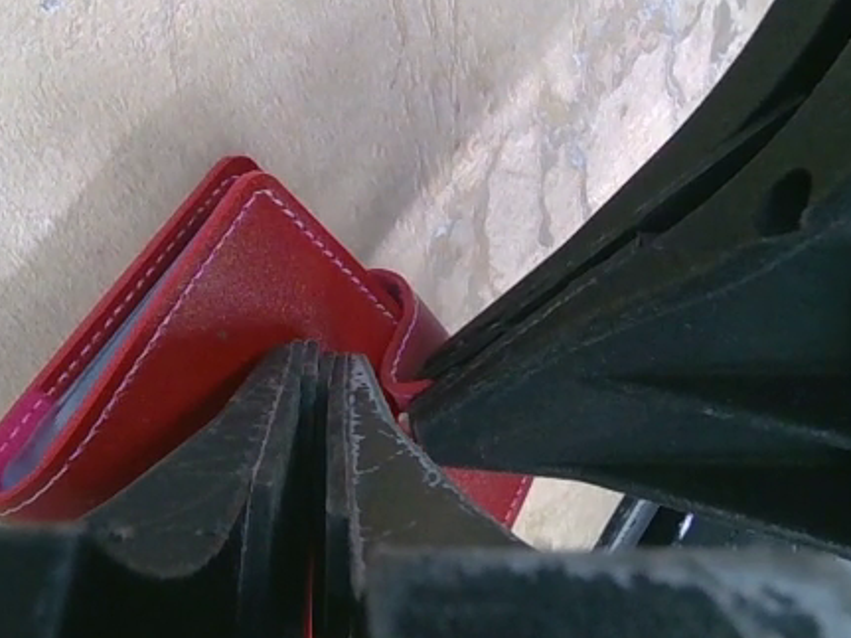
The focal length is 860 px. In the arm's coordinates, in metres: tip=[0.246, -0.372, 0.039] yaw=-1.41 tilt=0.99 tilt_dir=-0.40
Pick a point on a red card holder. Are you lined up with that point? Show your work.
Red card holder: at (243, 281)
Going straight down, the gripper lands at: (226, 337)
Error right in the image: about -0.012 m
Error up in the image: about 0.015 m
Image right, in the arm's axes = (cos(yaw), sin(yaw)) = (cos(-1.41), sin(-1.41)) = (0.160, -0.987)
Image up, in the arm's axes = (-sin(yaw), cos(yaw)) = (0.987, 0.160)
Move = error right * image right + error up * image up = -0.012 * (0.160, -0.987) + 0.015 * (0.987, 0.160) = (0.013, 0.014) m
Goal = tip + move = (0.246, -0.372) + (0.013, 0.014) = (0.259, -0.358) m
Length of the move = sqrt(0.013^2 + 0.014^2) = 0.019 m
Lined up (within 0.02 m)? 0.019 < 0.02, so yes
